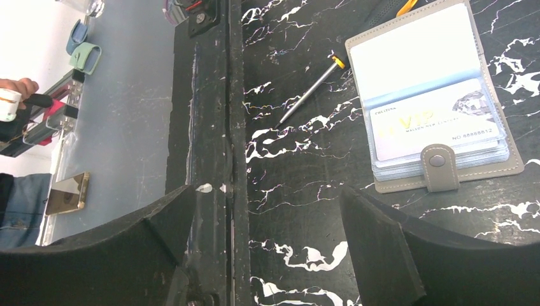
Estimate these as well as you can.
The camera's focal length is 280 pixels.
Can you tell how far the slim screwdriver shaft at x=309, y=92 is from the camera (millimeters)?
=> About 311 mm
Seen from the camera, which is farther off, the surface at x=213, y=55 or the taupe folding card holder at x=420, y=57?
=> The surface at x=213, y=55
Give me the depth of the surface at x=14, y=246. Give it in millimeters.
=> About 798 mm
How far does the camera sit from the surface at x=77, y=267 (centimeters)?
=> About 5.9 cm
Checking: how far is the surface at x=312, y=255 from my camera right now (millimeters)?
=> About 270 mm
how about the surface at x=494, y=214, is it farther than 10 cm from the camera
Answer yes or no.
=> Yes
